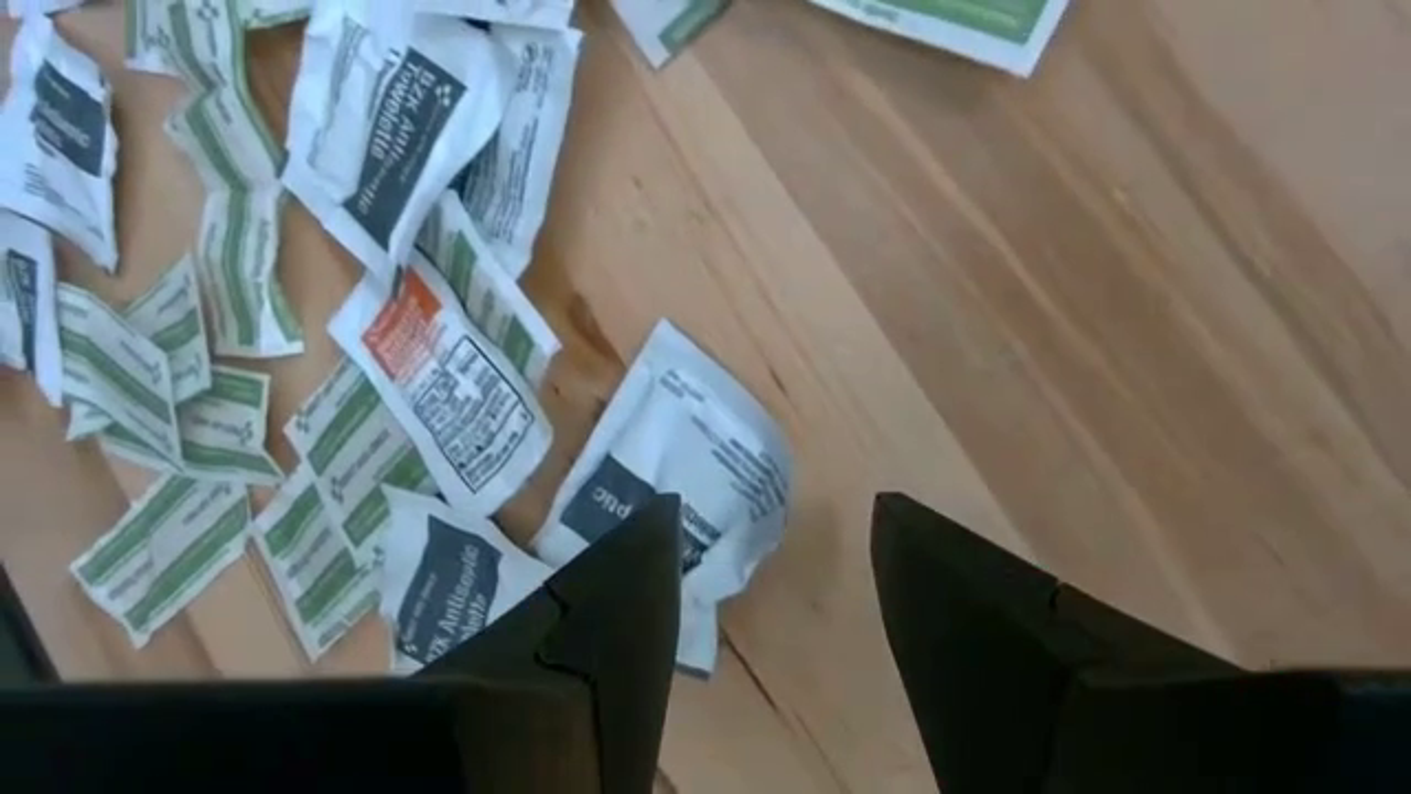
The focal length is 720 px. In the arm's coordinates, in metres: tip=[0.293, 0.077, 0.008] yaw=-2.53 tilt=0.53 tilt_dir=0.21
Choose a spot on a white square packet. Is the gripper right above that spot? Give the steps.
White square packet: pixel (675, 477)
Where the gripper would land: (827, 487)
Gap right in the picture ≈ -0.029 m
Gap up in the picture ≈ 0.000 m
Picture right, in the arm's axes = (cos(yaw), sin(yaw)) = (cos(-2.53), sin(-2.53)) = (-0.819, -0.574)
Picture up, in the arm's axes = (-sin(yaw), cos(yaw)) = (0.574, -0.819)
Move = gap right × picture right + gap up × picture up = -0.029 × (-0.819, -0.574) + 0.000 × (0.574, -0.819) = (0.024, 0.017) m
Goal = tip + move = (0.293, 0.077) + (0.024, 0.017) = (0.317, 0.094) m
Distance to move = √(0.024² + 0.017²) = 0.029 m
Lined up (within 0.02 m)? 0.029 ≥ 0.02, so no
